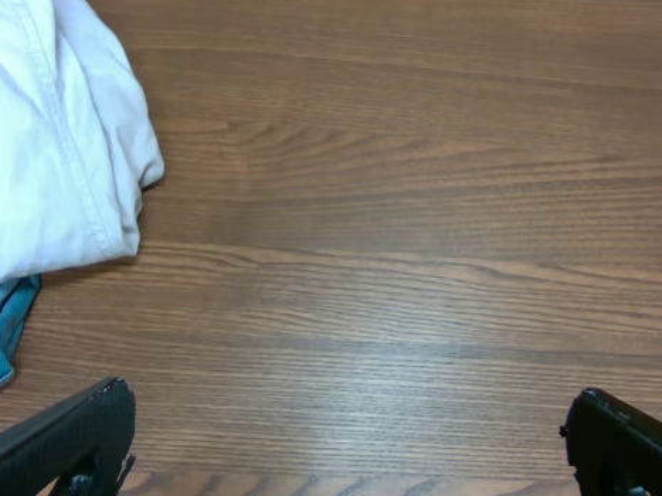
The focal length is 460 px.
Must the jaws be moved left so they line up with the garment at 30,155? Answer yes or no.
Yes
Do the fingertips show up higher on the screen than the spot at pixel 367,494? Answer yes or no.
Yes
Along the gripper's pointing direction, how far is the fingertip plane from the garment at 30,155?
22.4 centimetres
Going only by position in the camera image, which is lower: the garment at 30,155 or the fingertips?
The fingertips
